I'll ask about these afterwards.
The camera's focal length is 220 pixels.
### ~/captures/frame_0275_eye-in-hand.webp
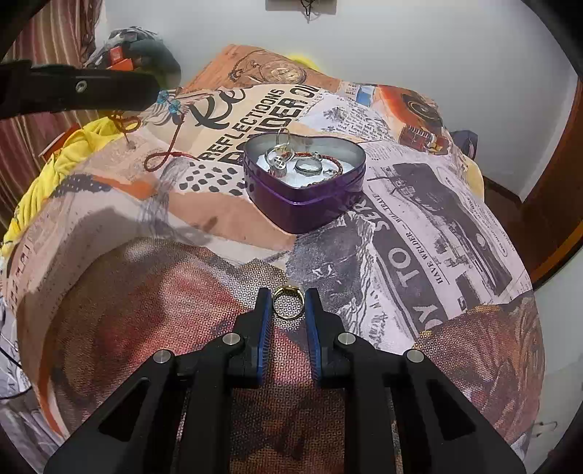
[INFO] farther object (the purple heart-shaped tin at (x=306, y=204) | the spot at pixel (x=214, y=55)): spot at pixel (x=214, y=55)
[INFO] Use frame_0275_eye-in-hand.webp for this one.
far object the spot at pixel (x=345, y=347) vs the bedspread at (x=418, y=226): bedspread at (x=418, y=226)
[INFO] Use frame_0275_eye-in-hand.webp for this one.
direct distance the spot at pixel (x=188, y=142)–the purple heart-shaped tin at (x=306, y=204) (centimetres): 19.2
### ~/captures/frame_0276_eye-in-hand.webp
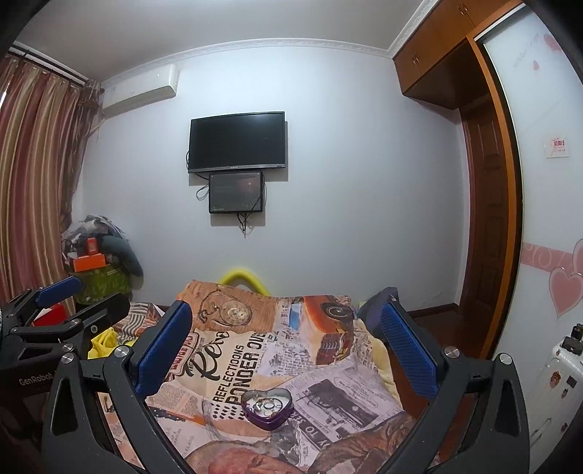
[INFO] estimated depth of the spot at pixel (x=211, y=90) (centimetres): 149.2
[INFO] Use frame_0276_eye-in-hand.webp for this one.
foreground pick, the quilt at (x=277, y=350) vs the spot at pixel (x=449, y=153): quilt at (x=277, y=350)
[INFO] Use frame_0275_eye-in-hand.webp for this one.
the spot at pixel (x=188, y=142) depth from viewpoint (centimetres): 23.7
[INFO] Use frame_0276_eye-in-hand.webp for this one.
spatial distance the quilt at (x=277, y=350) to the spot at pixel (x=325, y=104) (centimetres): 171.0
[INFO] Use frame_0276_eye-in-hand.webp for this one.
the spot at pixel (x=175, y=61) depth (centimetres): 142.5
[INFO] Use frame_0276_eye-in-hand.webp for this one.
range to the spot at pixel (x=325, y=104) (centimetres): 152.3
